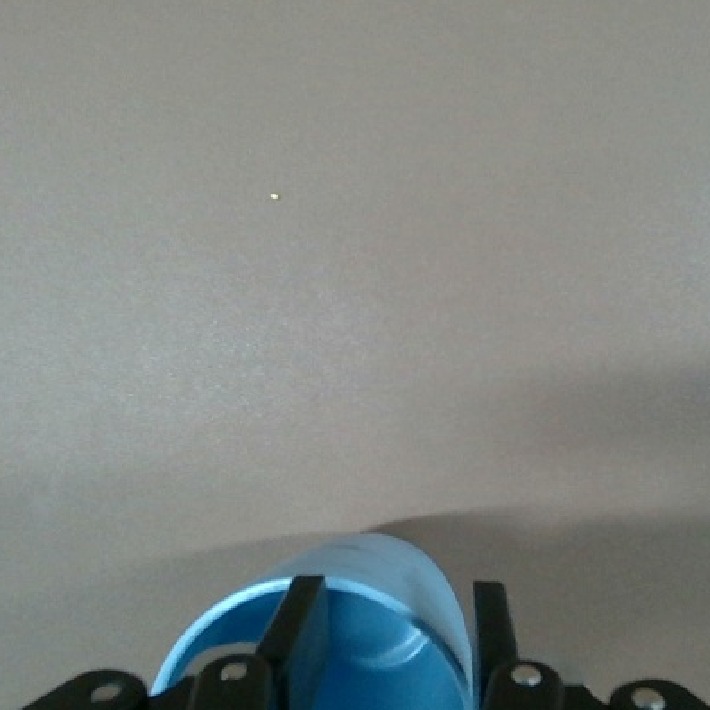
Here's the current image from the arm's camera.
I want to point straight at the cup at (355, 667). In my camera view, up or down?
Down.
